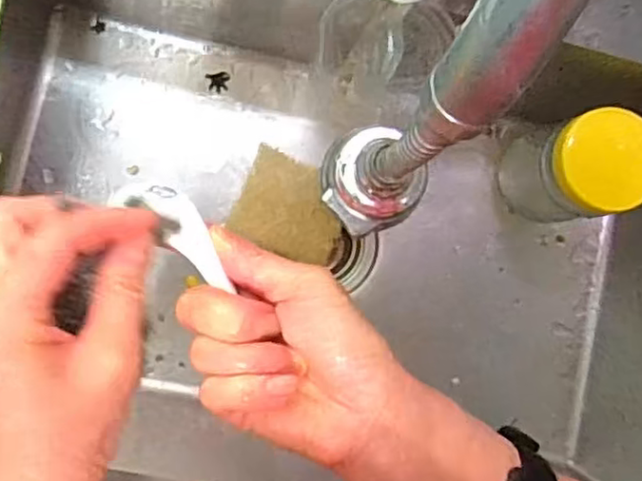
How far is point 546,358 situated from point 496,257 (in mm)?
112

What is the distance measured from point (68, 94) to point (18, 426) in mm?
417

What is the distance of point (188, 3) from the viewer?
2.012 ft

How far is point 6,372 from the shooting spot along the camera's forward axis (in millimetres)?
267

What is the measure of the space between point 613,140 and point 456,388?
0.928ft

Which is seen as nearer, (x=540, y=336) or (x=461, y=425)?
(x=461, y=425)

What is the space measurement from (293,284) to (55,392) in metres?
0.107

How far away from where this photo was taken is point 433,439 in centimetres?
30.5

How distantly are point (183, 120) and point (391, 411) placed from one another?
40.9 cm

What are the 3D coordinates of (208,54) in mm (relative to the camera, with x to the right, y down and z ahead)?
(-105, -176, 623)

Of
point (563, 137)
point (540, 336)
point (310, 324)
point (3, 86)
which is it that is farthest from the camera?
point (540, 336)

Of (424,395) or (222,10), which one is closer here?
(424,395)

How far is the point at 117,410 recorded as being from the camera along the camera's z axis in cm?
28.8

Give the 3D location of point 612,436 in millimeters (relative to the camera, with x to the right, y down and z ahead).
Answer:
(266, 178, 603)

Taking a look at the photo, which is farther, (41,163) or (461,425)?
(41,163)

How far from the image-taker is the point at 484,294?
0.657 meters

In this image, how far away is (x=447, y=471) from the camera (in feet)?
1.001

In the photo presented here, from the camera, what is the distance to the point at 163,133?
0.626 metres

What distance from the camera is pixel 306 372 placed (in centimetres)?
31.2

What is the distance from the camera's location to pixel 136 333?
0.300 metres

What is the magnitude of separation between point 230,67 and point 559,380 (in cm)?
44.2

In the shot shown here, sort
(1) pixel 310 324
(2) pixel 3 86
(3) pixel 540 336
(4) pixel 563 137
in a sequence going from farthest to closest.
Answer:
1. (3) pixel 540 336
2. (2) pixel 3 86
3. (4) pixel 563 137
4. (1) pixel 310 324

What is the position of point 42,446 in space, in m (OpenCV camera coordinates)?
(-0.109, 0.080, 0.272)
